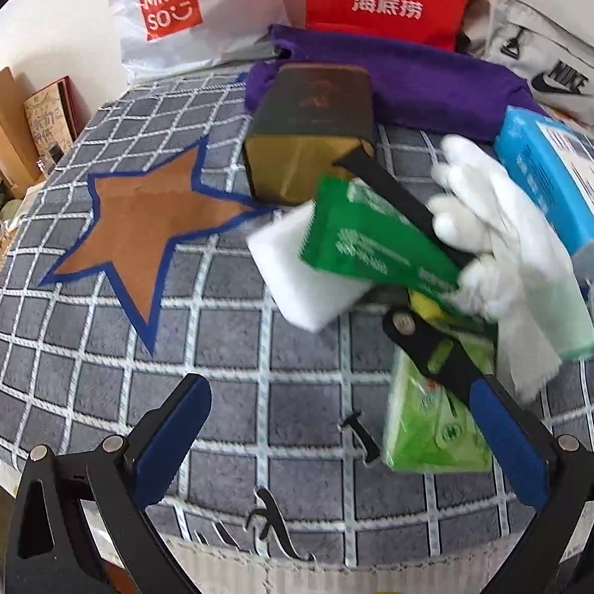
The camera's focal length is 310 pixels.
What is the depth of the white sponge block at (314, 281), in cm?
14.4
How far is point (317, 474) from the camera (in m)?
0.13
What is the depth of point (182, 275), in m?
0.18
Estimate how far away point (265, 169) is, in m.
0.18
